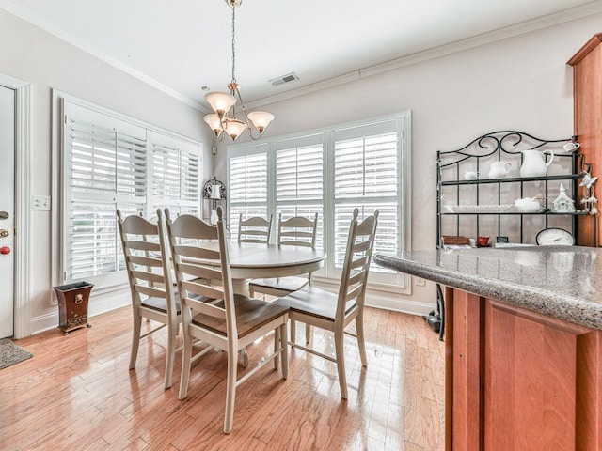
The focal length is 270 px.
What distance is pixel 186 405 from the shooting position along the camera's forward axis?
1510 millimetres

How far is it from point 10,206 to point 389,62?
12.8 feet

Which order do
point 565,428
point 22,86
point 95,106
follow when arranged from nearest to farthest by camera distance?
point 565,428 < point 22,86 < point 95,106

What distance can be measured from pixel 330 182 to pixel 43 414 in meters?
3.02

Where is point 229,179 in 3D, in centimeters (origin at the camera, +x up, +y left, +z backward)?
(71, 111, -416)

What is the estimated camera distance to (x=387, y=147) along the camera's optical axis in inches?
118

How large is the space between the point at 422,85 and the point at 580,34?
4.02 ft

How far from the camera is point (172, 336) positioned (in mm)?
1604

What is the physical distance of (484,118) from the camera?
2.58 metres

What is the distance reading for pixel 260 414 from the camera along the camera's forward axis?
1.45 m

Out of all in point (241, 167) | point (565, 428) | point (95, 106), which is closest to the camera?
point (565, 428)

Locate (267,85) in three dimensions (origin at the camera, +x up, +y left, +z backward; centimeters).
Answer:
(184, 44, -350)

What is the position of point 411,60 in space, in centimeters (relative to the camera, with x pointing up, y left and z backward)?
(179, -120, -288)

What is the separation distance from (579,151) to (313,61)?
259cm

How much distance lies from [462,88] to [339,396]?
117 inches

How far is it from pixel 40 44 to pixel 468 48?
13.2 feet

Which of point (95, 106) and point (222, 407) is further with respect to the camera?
point (95, 106)

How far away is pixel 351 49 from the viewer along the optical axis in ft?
9.09

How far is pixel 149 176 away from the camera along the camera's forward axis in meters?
3.30

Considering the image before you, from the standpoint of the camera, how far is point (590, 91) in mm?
2033

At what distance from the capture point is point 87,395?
1594 mm

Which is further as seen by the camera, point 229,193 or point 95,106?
point 229,193

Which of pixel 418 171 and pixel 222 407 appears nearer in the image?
pixel 222 407
